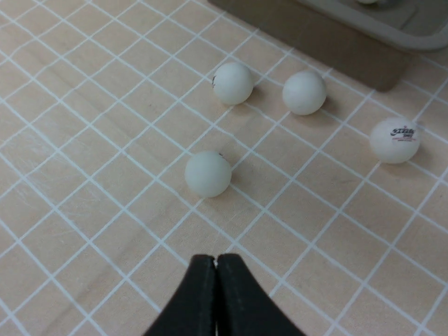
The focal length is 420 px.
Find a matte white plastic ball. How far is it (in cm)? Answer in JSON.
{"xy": [208, 173], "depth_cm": 34.6}
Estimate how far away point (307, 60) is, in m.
0.44
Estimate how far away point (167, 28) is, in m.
0.49
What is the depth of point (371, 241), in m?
0.34
